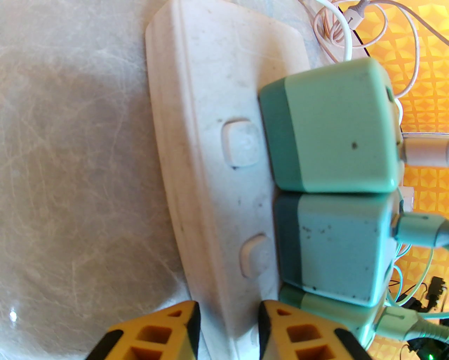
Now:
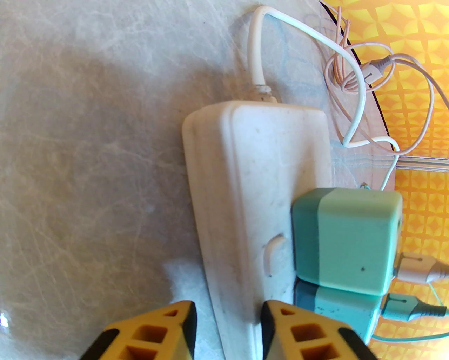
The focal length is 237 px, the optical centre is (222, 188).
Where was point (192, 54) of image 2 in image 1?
out of view
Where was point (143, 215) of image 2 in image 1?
[126, 111]
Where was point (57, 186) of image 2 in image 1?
[49, 81]
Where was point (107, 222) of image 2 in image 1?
[89, 114]
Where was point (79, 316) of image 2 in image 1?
[47, 220]
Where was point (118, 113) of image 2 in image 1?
[109, 29]
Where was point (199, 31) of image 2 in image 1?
out of view
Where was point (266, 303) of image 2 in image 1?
on the gripper
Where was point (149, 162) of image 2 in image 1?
[134, 66]
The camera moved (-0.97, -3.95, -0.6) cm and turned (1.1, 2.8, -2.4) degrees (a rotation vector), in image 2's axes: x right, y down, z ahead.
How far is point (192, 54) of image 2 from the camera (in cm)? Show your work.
Match in image 1: out of view, so can't triangulate
Depth by eye ≈ 9.3 cm
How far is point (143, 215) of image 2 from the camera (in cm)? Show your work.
Match in image 1: (126, 111)
Lens distortion: too large to triangulate
Depth by eye ≈ 8.5 cm
